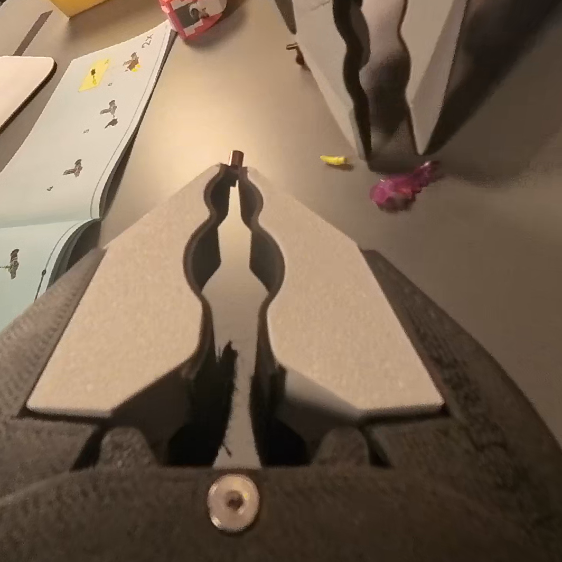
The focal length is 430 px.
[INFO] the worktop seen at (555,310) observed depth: 147 mm.
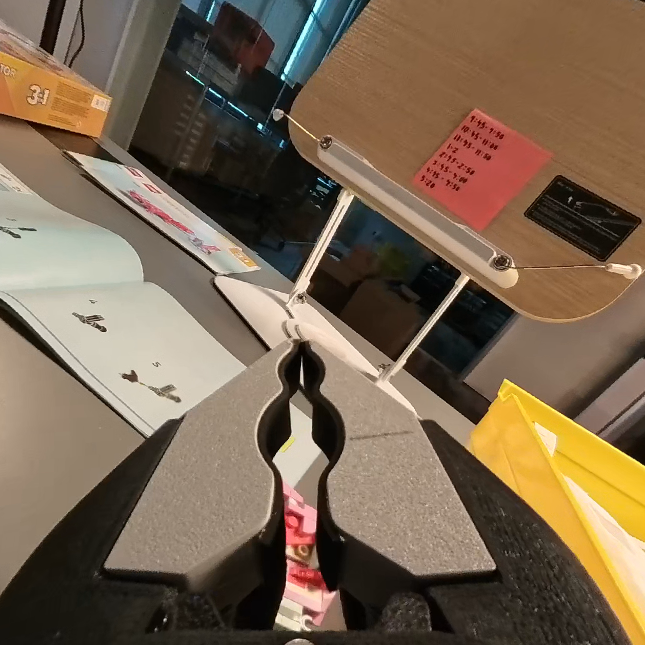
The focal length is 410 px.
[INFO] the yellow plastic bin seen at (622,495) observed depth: 311 mm.
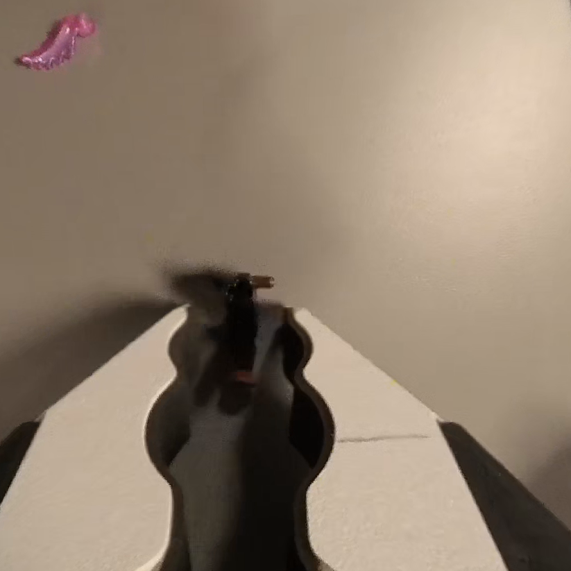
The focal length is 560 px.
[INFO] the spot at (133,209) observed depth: 172 mm.
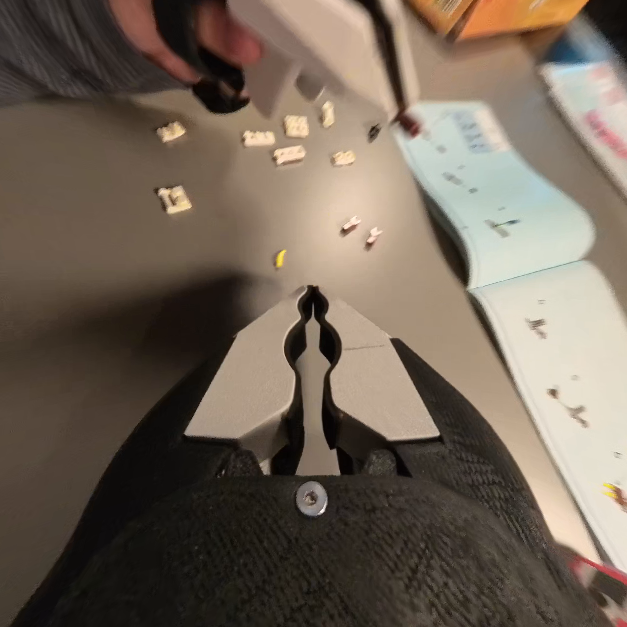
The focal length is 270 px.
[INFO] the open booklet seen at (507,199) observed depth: 223 mm.
